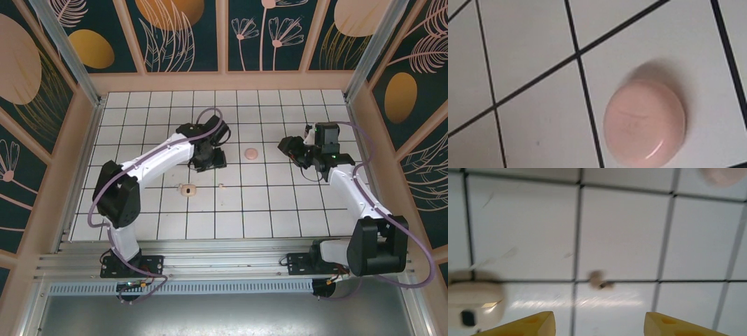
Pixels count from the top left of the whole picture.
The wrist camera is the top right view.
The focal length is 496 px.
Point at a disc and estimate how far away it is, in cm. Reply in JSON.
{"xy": [643, 124], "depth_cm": 26.0}
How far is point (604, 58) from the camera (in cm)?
30.7
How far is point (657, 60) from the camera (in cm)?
27.7
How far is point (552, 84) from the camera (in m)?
0.343
